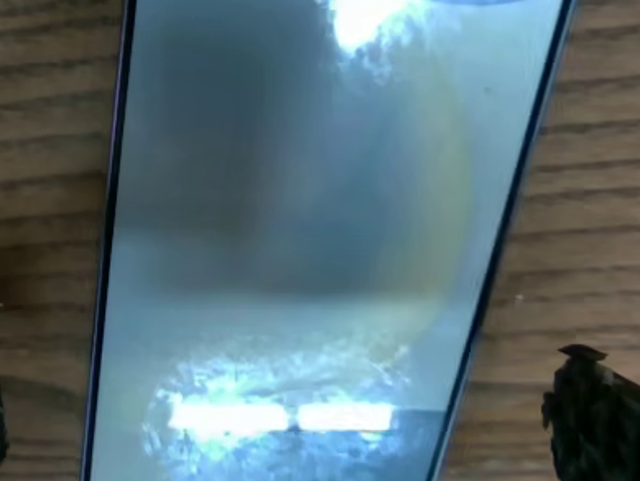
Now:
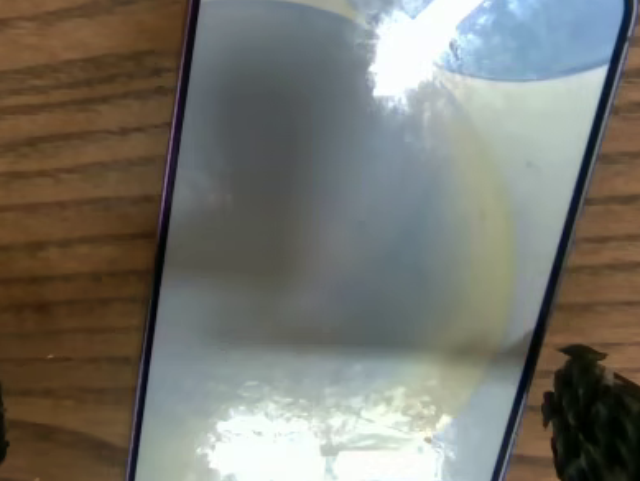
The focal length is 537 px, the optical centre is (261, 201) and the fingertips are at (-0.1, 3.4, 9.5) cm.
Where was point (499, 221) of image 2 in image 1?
[455, 151]
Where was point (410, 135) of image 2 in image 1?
[369, 62]
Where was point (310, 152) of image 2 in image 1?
[266, 83]
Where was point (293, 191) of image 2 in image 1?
[250, 124]
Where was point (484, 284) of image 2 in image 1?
[440, 217]
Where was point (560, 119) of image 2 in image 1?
[517, 43]
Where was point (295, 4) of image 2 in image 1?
out of view
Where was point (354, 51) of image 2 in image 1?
out of view
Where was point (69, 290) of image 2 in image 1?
[17, 235]
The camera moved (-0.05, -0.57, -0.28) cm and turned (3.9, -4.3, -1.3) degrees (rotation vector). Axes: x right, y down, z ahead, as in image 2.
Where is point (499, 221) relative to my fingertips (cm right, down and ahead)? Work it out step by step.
Same point in image 1: (455, 151)
Lens distortion: small
Corrected for the turn = (455, 151) rotated by (-3.9, 4.3, 1.3) degrees = (502, 192)
Disparity in y = 192 - 221 = -29 px
Pixels from centre = 192 - 201 = -9 px
Depth = (focal length · move down - pixels from centre · move ahead) / disparity = (537 · (-0.57) - (-9) · (-0.28)) / (-29) = (-306.09 - 2.52) / (-29) = -308.61 / (-29) = 10.6 cm
Right of the camera = (x - centre x) · depth / focal length = (499 - 261) · 10.6 / 537 = 4.7 cm
Down from the camera = (y - centre y) · depth / focal length = (221 - 201) · 10.6 / 537 = 0.4 cm
From the fingertips = (right, down, depth) - fingertips = (4.7, 0.4, 10.6) - (-0.1, 3.4, 9.5) = (4.8, -3.0, 1.1) cm
Between the fingers? no
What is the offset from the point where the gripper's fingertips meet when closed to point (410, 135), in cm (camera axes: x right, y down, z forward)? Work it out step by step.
Same point in image 1: (369, 62)
Lens distortion: small
Corrected for the turn = (369, 62) rotated by (-3.9, 4.3, 1.3) degrees = (412, 101)
Disparity in y = 101 - 135 = -34 px
Pixels from centre = 101 - 201 = -100 px
Depth = (focal length · move down - pixels from centre · move ahead) / disparity = (537 · (-0.57) - (-100) · (-0.28)) / (-34) = (-306.09 - 28) / (-34) = -334.09 / (-34) = 9.8 cm
Right of the camera = (x - centre x) · depth / focal length = (410 - 261) · 9.8 / 537 = 2.7 cm
Down from the camera = (y - centre y) · depth / focal length = (135 - 201) · 9.8 / 537 = -1.2 cm
From the fingertips = (right, down, depth) - fingertips = (2.7, -1.2, 9.8) - (-0.1, 3.4, 9.5) = (2.8, -4.6, 0.3) cm
Between the fingers? no
